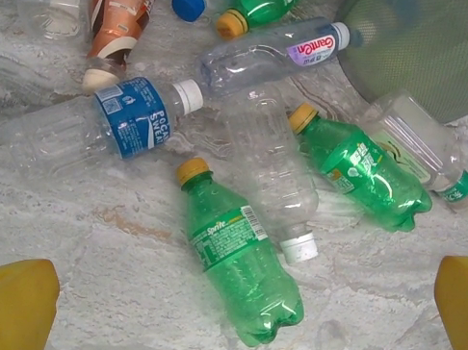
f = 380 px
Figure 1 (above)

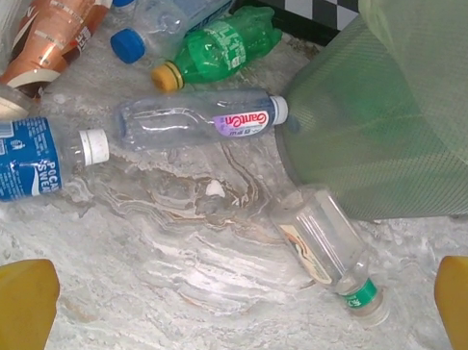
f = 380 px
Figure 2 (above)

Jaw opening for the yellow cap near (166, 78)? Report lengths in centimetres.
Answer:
2.9
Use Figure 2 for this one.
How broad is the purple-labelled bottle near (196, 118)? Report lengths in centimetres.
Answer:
4.8
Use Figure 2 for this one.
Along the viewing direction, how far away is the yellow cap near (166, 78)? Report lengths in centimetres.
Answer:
37.2
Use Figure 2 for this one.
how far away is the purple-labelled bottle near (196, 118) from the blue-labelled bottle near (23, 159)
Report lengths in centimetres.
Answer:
15.0
